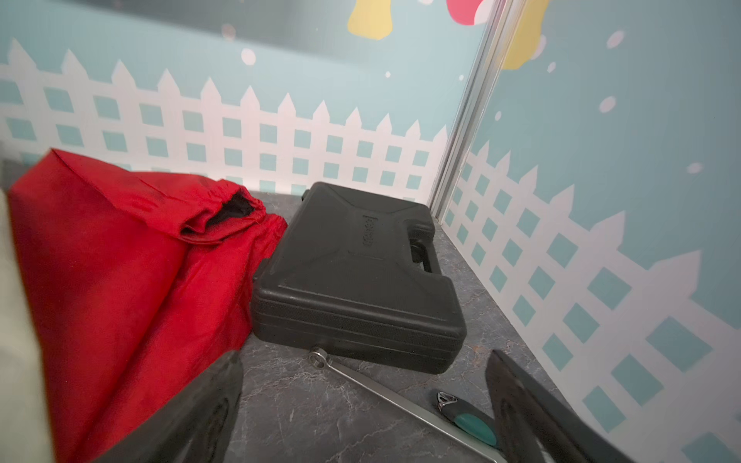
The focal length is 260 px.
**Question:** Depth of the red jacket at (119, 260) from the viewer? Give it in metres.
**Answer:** 0.208 metres

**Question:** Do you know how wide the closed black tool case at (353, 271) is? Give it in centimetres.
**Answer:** 18.2 centimetres

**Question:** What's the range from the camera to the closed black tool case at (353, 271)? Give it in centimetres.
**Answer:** 25.0 centimetres

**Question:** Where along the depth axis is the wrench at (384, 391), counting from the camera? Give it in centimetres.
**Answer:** 22.0 centimetres

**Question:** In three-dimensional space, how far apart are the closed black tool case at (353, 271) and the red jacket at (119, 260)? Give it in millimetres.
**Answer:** 191 millimetres

